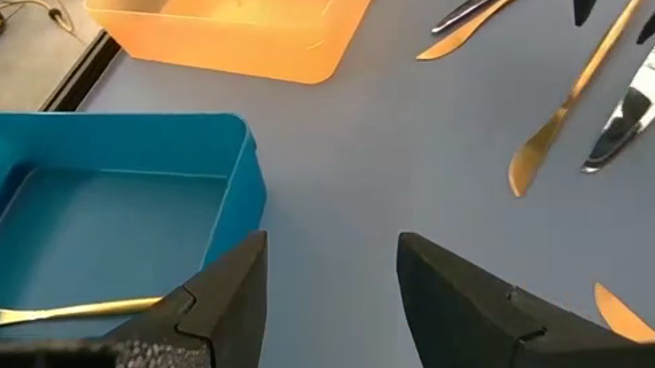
(1) The point at (548, 110) vs the blue tray at (244, 184), which is nearer the lens?
Solution: the blue tray at (244, 184)
(2) whats closer to the camera the tan fork at (50, 315) or the point at (257, 240)
Solution: the point at (257, 240)
(3) How far off is the point at (34, 173) from whoever took this picture, in metres?
Solution: around 0.371 m
(4) What's the depth to the point at (330, 103), in metres?
Solution: around 0.356 m
